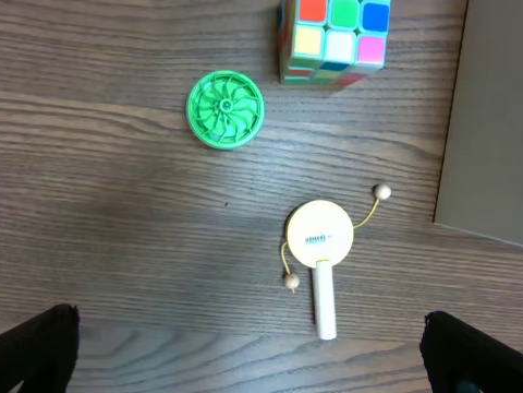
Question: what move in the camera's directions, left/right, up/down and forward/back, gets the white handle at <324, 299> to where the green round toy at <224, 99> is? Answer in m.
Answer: 0.071 left, 0.139 up, 0.030 back

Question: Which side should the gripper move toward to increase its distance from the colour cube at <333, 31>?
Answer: left

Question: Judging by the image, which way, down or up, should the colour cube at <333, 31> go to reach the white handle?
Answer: down

